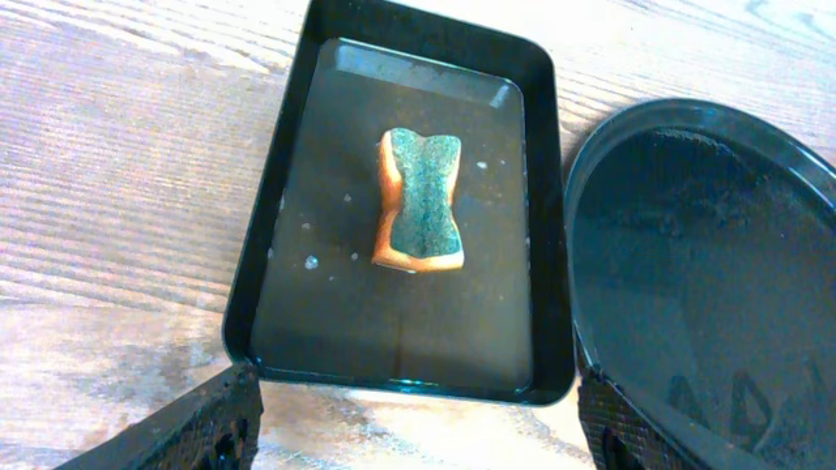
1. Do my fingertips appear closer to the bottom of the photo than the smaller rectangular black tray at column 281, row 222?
Yes
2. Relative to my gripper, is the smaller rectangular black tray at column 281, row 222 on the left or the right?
Left
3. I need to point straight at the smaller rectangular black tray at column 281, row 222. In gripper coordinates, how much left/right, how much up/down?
Left: 3.4 inches; down: 1.4 inches
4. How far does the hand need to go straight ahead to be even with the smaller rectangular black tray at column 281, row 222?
Approximately 6.6 inches
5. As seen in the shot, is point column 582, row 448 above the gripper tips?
No
